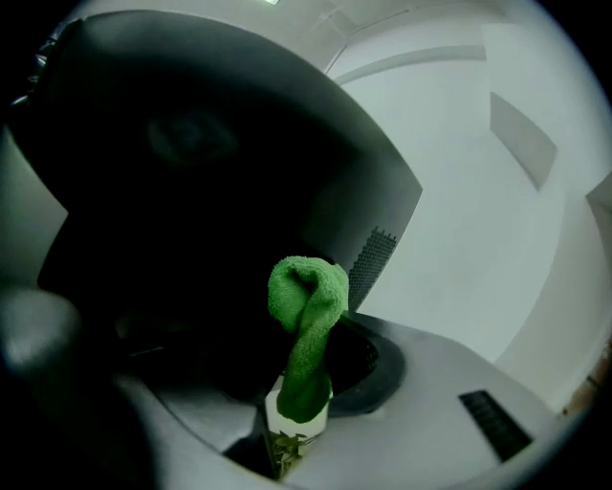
<question>Please tell me the depth of pixel column 324, row 349 as seen from the camera. Measure in mm. Number only.</question>
<answer>72</answer>
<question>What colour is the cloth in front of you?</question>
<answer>The cloth is green.</answer>
<question>Estimate the distance that separates pixel column 340, row 313 and pixel column 363, row 249. Measure in mm. Number only.</question>
<answer>73</answer>
<question>Please estimate how far the cloth seen at column 308, row 307 lies from pixel column 420, row 256. Measure in mm. Number only.</question>
<answer>394</answer>
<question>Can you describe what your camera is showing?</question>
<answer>A twisted green cloth is near the middle of the view, above a pale grey surface. A large dark panel fills much of the upper left, and pale walls or surfaces are on the right. The wide-angle lens makes the edges look curved and dark.</answer>
<question>From where this photo was taken, how far away is the cloth seen at column 308, row 307, in mm? Number only.</question>
<answer>78</answer>
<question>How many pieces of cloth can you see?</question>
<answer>Just one.</answer>
